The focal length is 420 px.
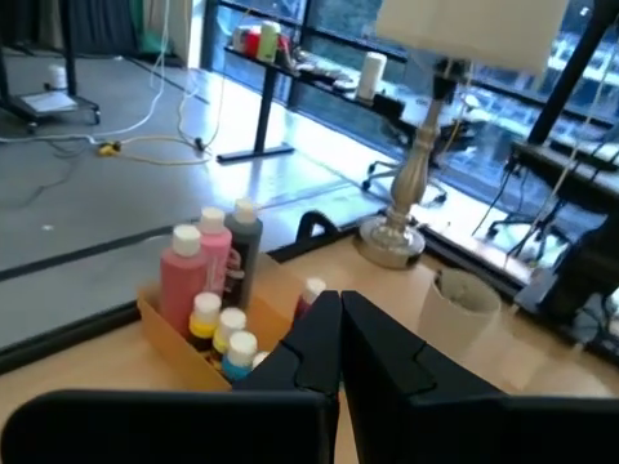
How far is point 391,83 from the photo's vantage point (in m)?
3.461

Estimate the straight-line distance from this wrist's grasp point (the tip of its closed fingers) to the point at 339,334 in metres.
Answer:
0.030

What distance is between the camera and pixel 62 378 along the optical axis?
0.430m

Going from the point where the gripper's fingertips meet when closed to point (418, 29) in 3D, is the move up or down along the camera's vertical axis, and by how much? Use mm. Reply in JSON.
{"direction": "up", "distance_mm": 279}

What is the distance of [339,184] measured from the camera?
316.1 cm

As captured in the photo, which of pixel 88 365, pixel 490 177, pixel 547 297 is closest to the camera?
pixel 88 365

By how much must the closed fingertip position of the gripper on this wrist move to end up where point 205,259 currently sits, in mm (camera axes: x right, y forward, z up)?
(-117, 330, -9)

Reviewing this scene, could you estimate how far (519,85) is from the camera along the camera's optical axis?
3.165 meters

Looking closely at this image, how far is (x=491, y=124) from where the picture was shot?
3.258 metres

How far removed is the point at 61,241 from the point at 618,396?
2.062m

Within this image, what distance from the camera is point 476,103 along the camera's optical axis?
3.371 m

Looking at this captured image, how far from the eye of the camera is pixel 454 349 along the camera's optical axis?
52.5cm

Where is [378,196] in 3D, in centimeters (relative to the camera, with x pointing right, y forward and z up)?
(51.0, 312.9, 26.3)

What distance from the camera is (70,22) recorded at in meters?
2.922

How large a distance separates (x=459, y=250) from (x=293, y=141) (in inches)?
119.08

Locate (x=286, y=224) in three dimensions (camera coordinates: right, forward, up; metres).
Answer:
(-0.137, 2.498, 0.041)

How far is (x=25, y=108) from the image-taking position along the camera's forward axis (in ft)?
8.876

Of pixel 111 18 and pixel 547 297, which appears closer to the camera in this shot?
pixel 547 297

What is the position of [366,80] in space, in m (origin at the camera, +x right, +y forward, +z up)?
(0.296, 2.179, 0.786)

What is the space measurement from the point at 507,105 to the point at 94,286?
10.172 feet

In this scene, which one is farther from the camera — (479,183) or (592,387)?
(479,183)

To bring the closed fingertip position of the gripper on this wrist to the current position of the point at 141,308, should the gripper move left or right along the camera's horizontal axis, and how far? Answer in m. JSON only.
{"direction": "left", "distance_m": 0.201}

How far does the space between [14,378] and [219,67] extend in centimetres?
493.8

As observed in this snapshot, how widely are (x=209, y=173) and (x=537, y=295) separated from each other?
239.9 cm

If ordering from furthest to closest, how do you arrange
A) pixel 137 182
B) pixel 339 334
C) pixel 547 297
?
pixel 137 182, pixel 547 297, pixel 339 334

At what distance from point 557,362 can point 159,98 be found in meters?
4.009
